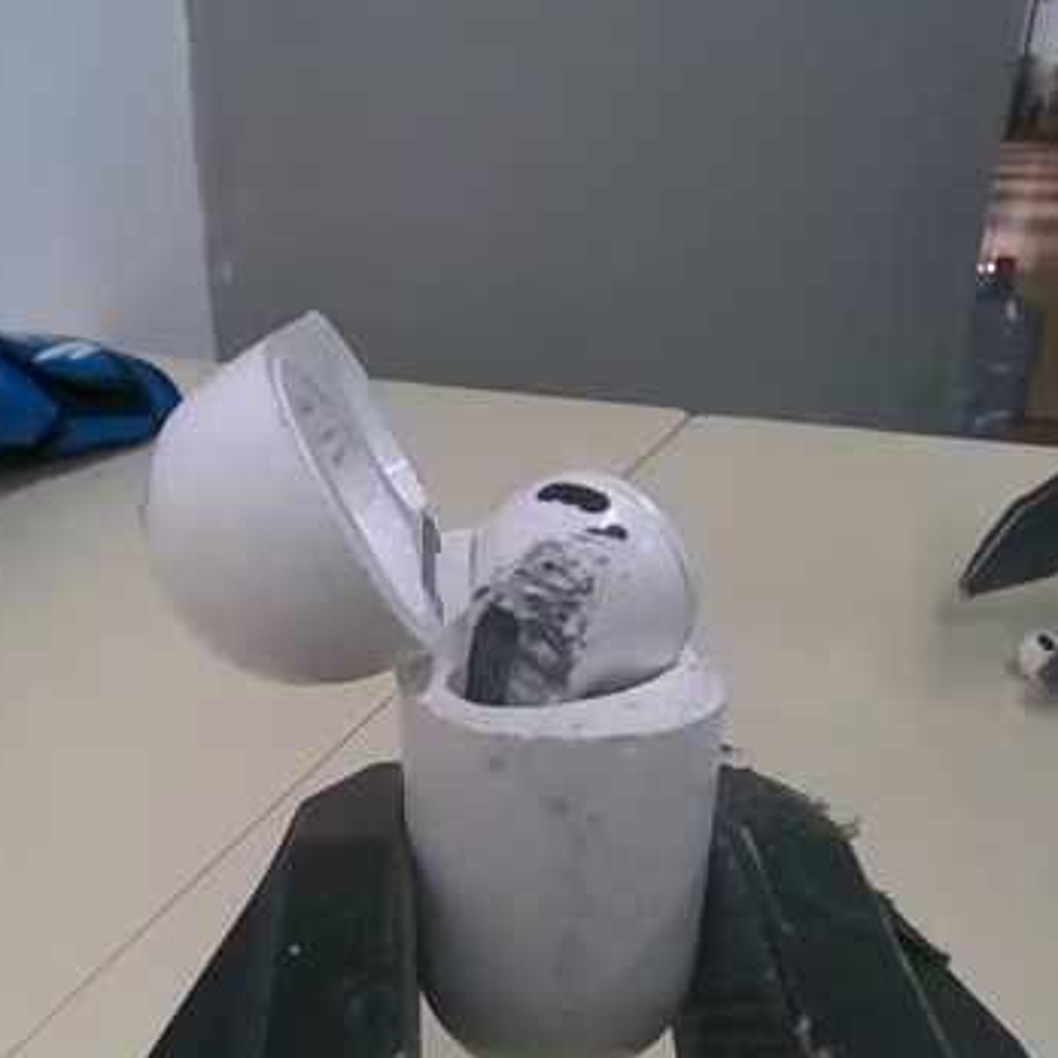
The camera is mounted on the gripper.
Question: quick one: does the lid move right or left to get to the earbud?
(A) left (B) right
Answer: B

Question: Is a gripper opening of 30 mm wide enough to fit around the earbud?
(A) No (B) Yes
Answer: B

